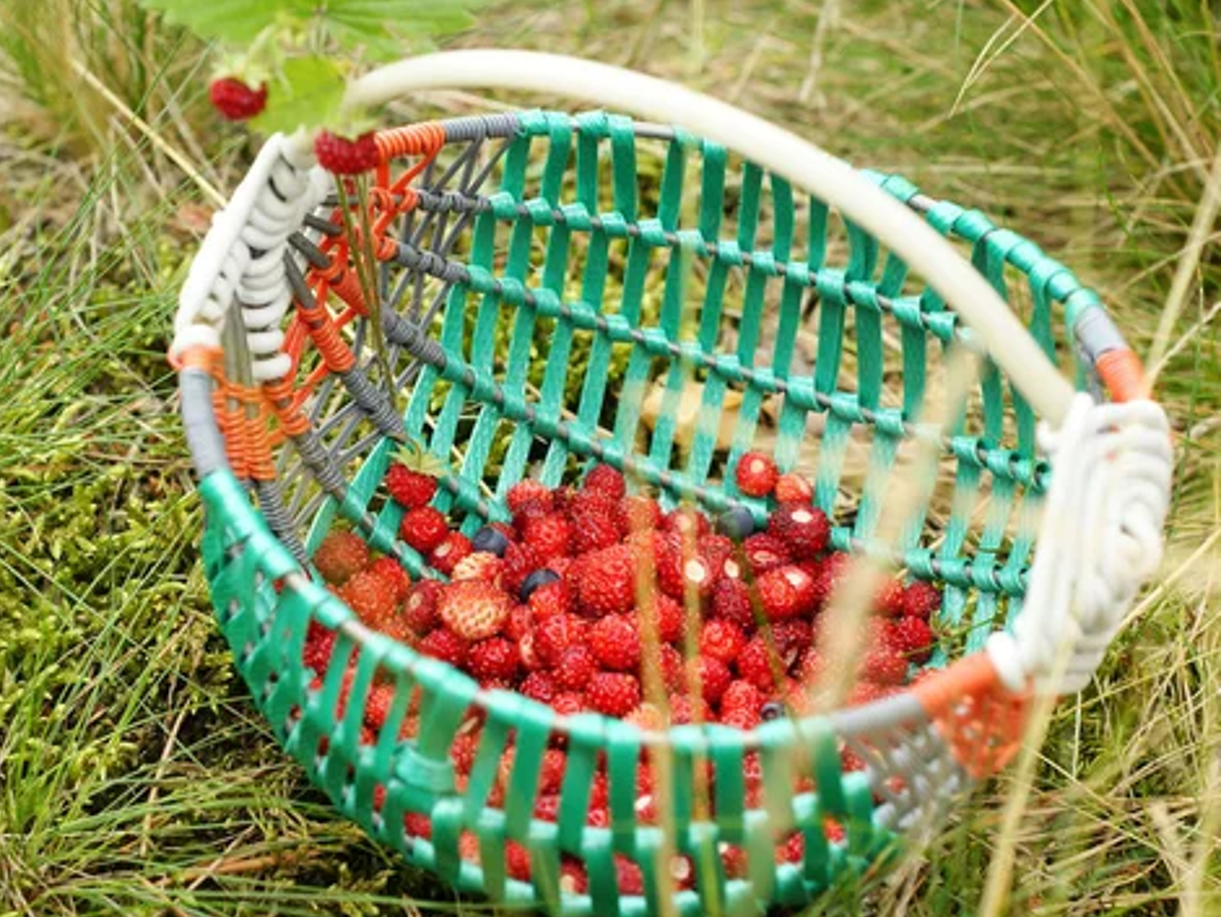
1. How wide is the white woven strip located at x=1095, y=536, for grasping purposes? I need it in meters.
Somewhere near 0.025 meters.
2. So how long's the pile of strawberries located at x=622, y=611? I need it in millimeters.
It measures roughly 154 millimeters.
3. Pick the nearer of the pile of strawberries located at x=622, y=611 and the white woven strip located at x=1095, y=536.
Should be the white woven strip.
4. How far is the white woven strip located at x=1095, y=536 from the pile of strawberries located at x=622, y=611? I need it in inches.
Just about 6.2 inches.
